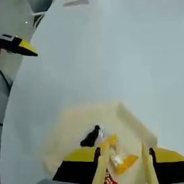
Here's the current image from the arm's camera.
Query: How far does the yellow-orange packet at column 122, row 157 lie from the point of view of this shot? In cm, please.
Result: 24.4 cm
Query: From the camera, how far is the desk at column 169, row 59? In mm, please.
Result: 416 mm
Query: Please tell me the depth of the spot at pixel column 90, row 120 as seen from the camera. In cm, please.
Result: 30.5 cm
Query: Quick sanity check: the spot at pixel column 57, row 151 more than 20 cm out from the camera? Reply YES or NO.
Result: YES
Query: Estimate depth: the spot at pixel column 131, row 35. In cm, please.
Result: 49.9 cm
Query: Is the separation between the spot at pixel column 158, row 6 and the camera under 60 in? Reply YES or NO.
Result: YES
